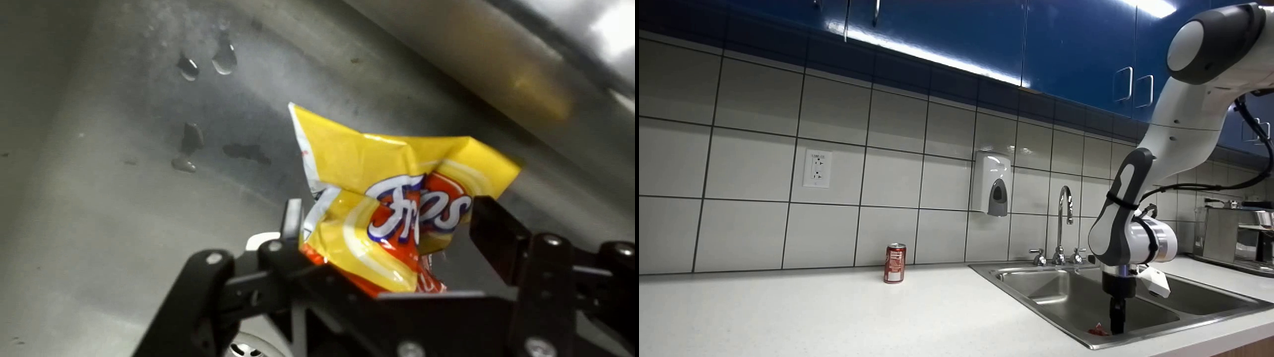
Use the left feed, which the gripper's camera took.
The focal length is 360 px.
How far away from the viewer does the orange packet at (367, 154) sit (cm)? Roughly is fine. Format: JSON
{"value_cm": 16}
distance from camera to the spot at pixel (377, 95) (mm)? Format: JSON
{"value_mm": 187}
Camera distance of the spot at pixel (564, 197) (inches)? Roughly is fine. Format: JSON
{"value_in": 8}
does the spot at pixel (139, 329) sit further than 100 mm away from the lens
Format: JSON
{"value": true}
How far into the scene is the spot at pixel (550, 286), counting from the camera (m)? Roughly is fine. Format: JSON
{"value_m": 0.09}
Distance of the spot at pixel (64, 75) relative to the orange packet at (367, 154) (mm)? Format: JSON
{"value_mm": 167}
